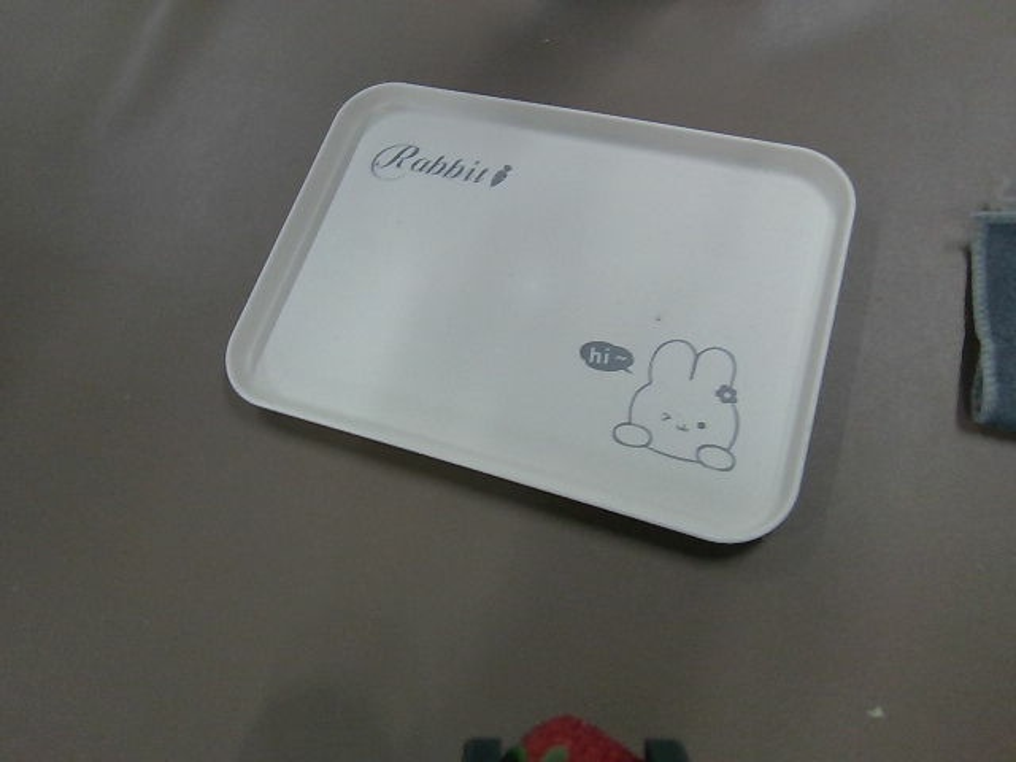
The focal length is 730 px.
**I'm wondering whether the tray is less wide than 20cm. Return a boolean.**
False

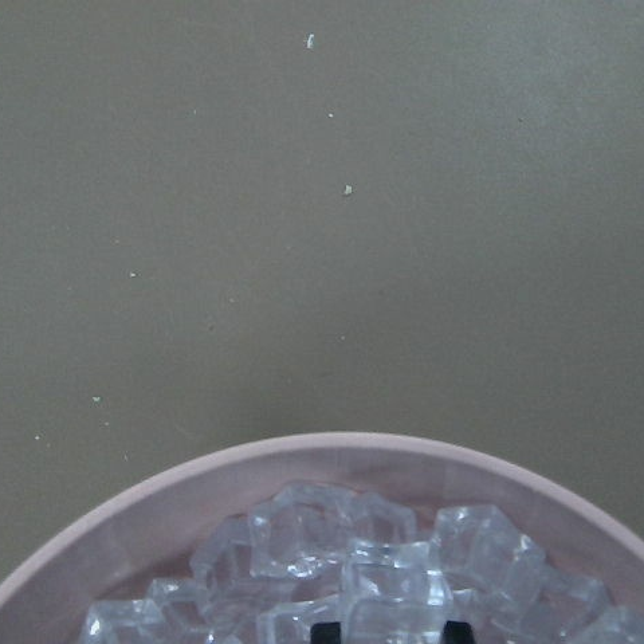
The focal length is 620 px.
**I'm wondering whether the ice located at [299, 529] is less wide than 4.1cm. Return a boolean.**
True

